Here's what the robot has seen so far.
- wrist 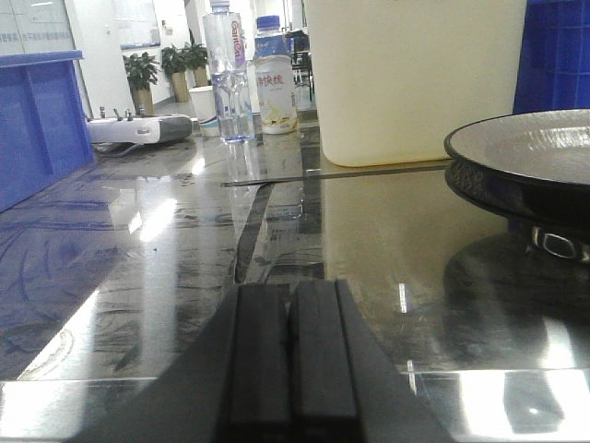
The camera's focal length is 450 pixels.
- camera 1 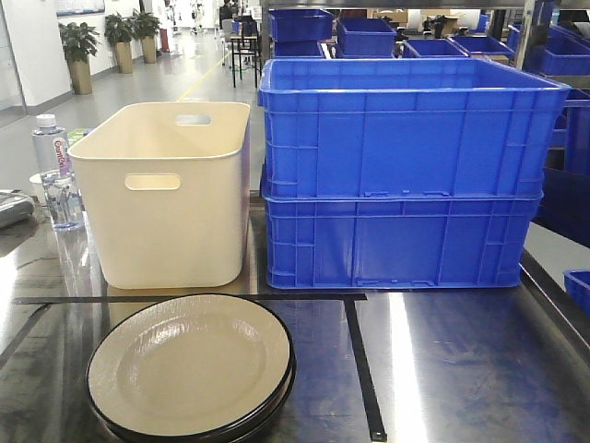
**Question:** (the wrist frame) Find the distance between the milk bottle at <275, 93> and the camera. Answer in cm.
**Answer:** Close to 76.8 centimeters.

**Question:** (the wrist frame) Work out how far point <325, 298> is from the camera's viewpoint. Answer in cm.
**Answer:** Point <325, 298> sits about 10.2 centimeters away.

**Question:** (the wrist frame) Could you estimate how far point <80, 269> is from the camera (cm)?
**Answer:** Close to 37.4 centimeters.

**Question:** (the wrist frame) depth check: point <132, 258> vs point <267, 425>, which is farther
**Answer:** Point <132, 258>, it's more distant.

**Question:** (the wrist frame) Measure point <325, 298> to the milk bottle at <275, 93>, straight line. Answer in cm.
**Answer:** I get 69.9 centimeters.

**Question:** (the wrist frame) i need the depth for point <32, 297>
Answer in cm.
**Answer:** It's roughly 33.8 centimeters from the lens.

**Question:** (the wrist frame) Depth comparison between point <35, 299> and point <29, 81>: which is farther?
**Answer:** point <29, 81>

